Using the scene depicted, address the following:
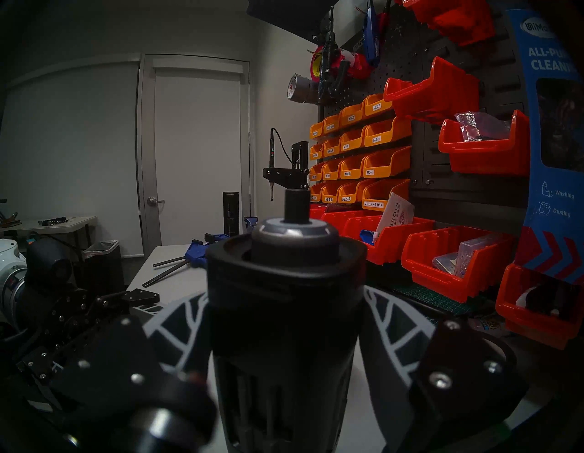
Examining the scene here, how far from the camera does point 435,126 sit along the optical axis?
0.43m

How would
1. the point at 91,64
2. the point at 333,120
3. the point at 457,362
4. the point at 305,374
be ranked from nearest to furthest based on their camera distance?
the point at 457,362, the point at 305,374, the point at 333,120, the point at 91,64

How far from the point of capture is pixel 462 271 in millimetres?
258

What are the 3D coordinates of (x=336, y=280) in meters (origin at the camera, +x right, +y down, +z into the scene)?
(0.016, 0.018, 0.072)

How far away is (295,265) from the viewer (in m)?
0.08

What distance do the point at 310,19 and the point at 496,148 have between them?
0.93 m

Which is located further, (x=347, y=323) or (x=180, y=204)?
(x=180, y=204)

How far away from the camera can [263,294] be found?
73 millimetres

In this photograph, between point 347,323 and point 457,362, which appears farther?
point 347,323

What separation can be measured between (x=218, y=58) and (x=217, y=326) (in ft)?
8.90

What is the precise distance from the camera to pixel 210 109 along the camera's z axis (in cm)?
215.2

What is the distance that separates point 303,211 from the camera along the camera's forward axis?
0.09 meters

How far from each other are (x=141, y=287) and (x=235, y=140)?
210.5 centimetres

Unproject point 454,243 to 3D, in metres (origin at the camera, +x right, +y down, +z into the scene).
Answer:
(0.281, 0.031, 0.346)

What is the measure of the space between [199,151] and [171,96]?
60.7cm

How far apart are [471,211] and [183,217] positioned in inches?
91.81

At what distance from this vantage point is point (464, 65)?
13.35 inches

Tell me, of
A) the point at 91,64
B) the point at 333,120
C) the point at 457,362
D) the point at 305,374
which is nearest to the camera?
the point at 457,362

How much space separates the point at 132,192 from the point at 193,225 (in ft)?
2.20

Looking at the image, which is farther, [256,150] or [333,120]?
[256,150]

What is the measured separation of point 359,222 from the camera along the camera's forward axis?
0.46 metres

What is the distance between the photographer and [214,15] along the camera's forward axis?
193.4cm

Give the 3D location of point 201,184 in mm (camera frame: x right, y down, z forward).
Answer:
(-895, -415, 2235)
